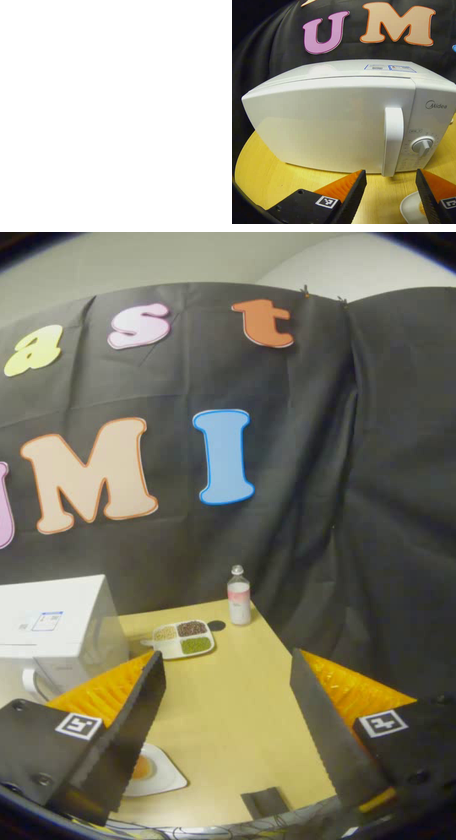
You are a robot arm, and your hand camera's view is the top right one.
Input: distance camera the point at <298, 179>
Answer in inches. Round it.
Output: 11
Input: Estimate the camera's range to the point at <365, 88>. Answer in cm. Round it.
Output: 12
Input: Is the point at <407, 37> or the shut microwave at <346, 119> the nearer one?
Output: shut microwave at <346, 119>
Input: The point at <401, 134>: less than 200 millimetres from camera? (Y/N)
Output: Y
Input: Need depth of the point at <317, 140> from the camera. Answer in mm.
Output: 196
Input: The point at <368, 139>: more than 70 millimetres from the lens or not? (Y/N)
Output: Y
